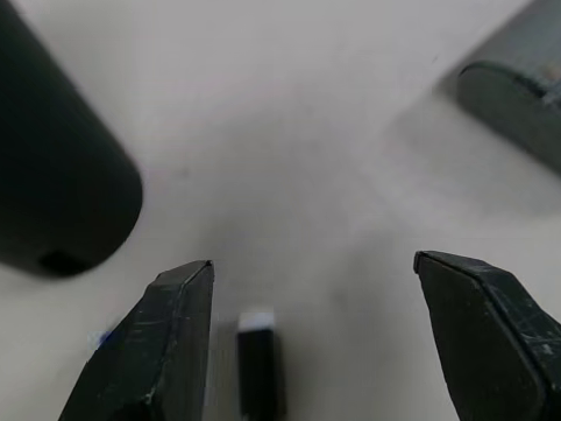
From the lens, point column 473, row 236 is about 5 in away.
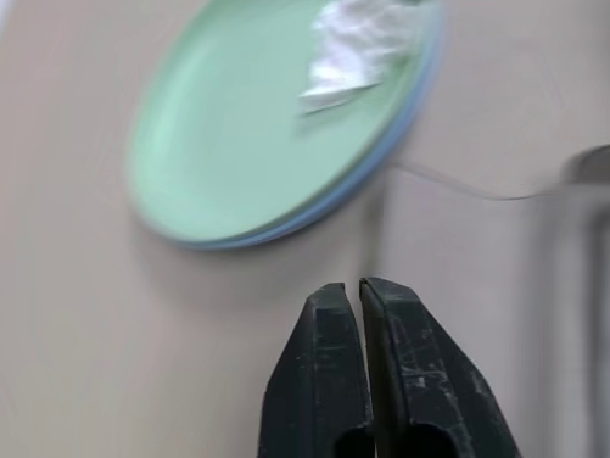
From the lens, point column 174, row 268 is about 10 in away.
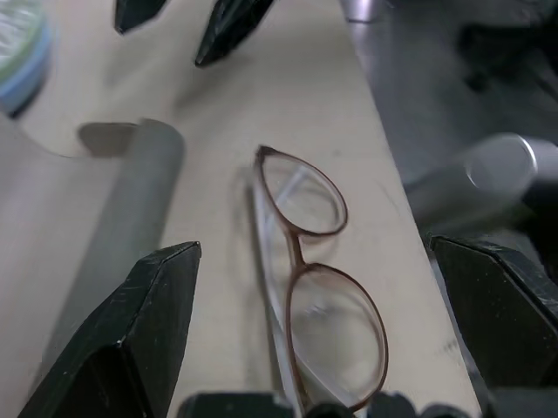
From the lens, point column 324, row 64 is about 9 in away.
